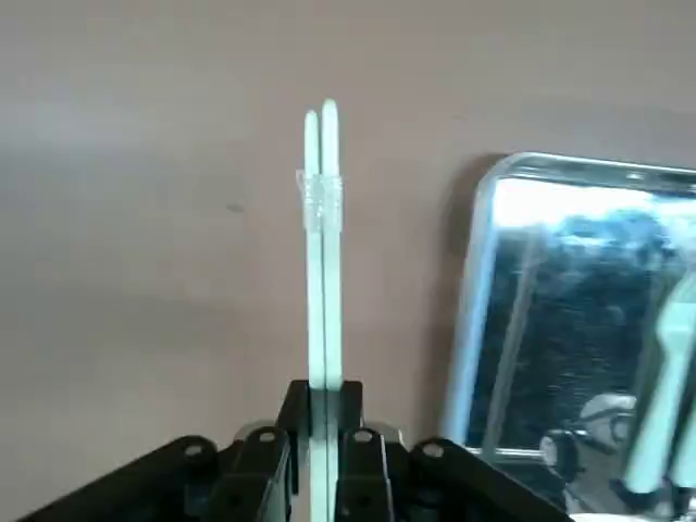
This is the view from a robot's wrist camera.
Say whether the spot at pixel [388, 157] sits closer to the lens than the chopsticks at [321, 249] does. (Y/N)
N
How far apart, point to point, are the spot at pixel [112, 245] and the chopsticks at [321, 249]? Reply in plain English.
It comes to 6.4 in.
distance from camera to the spot at pixel [519, 471]? Reply in plain English.
About 10.9 in.
Say which is nearer to the lens: the spot at pixel [48, 414] or the spot at pixel [111, 40]. Reply in plain English.
It's the spot at pixel [111, 40].
Depth to the spot at pixel [247, 255], please. Reply in plain English.
Roughly 9.9 in from the viewpoint.
